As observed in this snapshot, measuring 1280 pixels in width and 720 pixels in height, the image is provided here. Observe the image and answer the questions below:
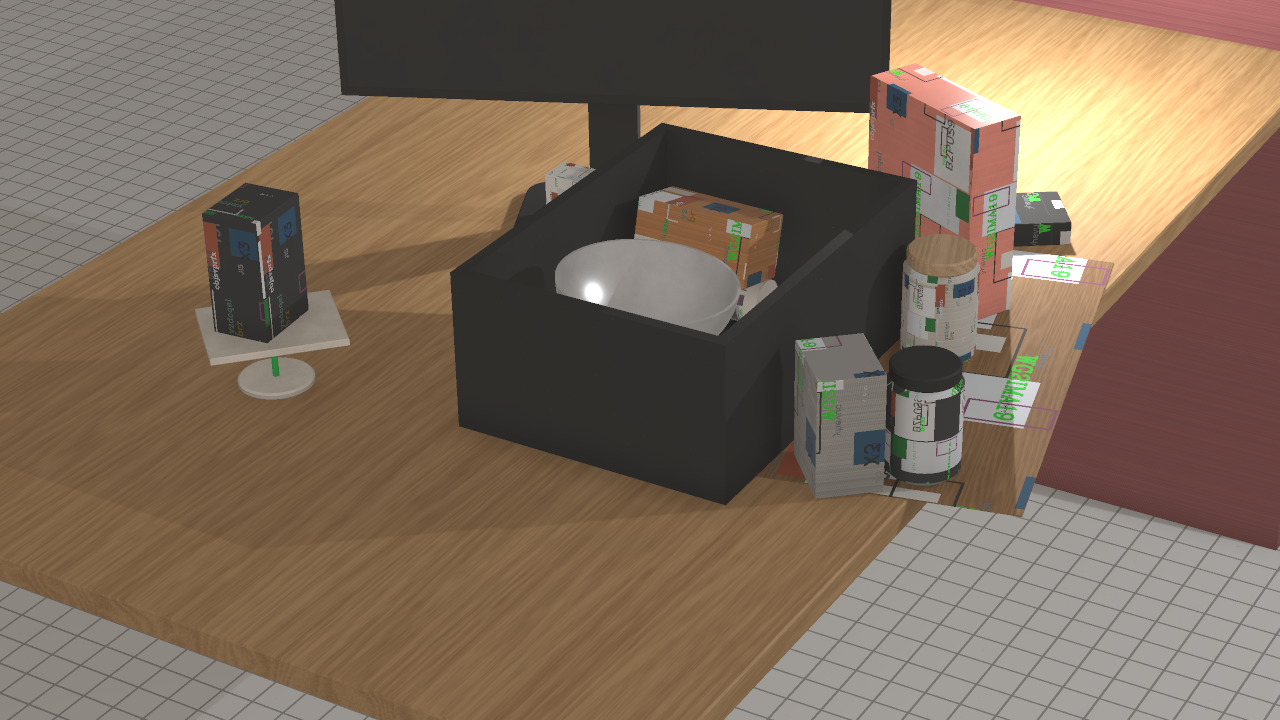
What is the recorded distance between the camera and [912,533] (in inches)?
149.04

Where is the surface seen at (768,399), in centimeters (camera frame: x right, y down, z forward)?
(12.1, 3.7, 249.0)

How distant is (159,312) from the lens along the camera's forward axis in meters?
2.822

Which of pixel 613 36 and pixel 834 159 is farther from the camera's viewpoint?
pixel 834 159

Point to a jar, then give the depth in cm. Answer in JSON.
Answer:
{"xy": [940, 294], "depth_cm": 263.9}

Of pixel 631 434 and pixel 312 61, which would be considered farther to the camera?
pixel 312 61

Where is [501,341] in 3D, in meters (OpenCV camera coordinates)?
(-0.132, -0.018, 2.520)

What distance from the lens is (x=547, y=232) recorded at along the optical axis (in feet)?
8.640

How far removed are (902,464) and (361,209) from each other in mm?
841

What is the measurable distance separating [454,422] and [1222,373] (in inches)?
56.68

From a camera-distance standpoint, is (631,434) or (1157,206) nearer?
(631,434)

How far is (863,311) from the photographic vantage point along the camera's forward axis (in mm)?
2639

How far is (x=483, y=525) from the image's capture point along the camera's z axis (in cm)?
244.1

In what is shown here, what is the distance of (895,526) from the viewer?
245.6cm

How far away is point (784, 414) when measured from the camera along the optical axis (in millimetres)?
2530

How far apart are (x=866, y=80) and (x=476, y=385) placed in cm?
60.1

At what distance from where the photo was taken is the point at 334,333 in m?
2.631

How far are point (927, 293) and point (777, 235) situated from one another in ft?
0.605

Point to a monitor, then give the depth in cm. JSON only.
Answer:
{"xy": [617, 56], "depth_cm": 288.6}
